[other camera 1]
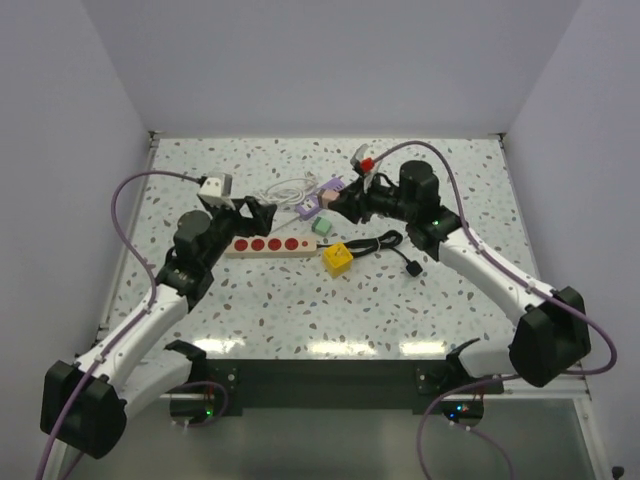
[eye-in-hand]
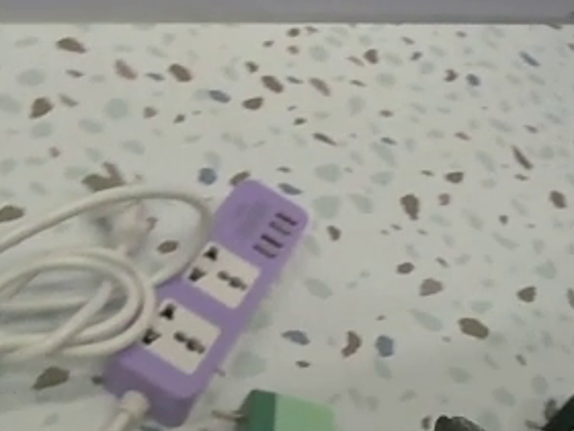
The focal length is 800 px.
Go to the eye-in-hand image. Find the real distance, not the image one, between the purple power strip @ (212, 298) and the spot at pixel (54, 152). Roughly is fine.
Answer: about 15 cm
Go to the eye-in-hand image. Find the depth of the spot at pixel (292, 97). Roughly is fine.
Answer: about 61 cm
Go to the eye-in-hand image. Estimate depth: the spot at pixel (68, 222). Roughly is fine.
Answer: about 46 cm
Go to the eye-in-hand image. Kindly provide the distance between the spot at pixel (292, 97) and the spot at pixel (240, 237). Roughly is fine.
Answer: about 18 cm
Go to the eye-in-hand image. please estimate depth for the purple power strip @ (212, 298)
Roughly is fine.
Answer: about 42 cm
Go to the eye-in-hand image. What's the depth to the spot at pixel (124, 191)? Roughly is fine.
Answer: about 42 cm
